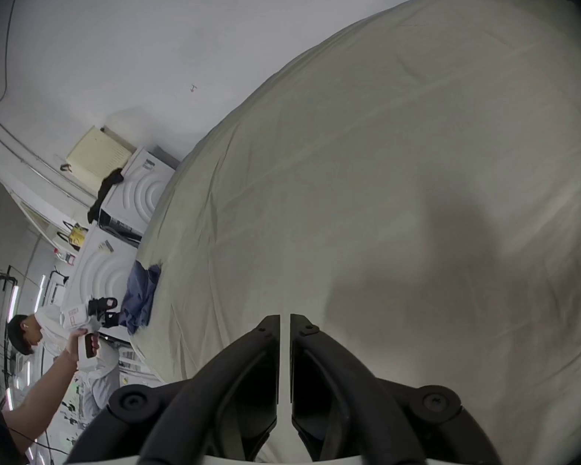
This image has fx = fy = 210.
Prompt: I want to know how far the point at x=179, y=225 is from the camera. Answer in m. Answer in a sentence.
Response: The distance between the lens and the point at x=179, y=225 is 0.518 m.

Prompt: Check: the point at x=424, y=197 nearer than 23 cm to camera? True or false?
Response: true

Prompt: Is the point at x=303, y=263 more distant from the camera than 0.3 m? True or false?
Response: false

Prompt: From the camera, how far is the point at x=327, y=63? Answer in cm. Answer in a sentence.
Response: The point at x=327, y=63 is at a depth of 39.3 cm.

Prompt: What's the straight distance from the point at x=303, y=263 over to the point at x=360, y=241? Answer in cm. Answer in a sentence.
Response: The vector from the point at x=303, y=263 to the point at x=360, y=241 has a length of 5.5 cm.

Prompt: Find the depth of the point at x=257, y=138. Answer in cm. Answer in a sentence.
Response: The point at x=257, y=138 sits 41.1 cm from the camera.

